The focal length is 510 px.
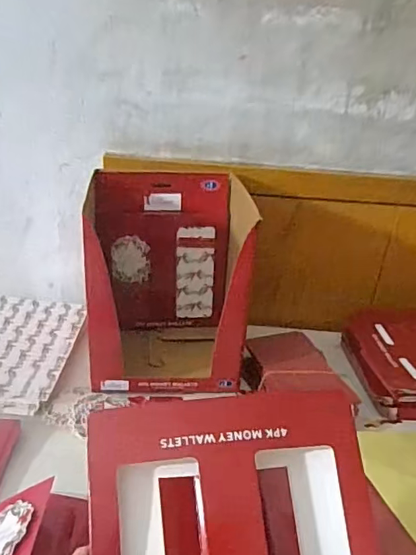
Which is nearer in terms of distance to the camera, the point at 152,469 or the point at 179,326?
the point at 152,469

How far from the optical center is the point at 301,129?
2.688 feet

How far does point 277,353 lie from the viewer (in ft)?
2.355

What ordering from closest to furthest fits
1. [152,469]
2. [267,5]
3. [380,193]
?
[152,469] → [267,5] → [380,193]

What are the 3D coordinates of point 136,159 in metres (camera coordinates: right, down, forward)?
(-0.109, -0.172, 0.796)

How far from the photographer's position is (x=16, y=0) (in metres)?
0.735

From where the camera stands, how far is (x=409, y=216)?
855 millimetres

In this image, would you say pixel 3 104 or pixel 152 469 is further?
pixel 3 104

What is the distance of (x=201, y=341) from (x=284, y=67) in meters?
0.414

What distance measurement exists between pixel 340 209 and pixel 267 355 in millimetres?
281

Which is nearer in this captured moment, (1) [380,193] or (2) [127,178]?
(2) [127,178]

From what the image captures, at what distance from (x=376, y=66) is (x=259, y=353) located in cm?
44.2

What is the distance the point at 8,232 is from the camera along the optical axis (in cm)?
84.6

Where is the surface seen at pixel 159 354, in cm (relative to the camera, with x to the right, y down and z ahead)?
(-7.5, 12.0, 77.0)

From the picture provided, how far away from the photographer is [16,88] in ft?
2.546

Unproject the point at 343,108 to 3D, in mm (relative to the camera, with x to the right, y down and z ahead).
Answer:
(198, -243, 804)

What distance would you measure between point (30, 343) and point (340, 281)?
51.9 cm

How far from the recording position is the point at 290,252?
2.801ft

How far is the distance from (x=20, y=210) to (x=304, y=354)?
50.4 centimetres

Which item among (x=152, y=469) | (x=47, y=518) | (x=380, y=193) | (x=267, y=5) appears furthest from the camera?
(x=380, y=193)

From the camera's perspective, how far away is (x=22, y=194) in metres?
0.830

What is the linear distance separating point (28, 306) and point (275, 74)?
1.684 ft

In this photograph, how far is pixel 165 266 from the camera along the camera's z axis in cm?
80.2
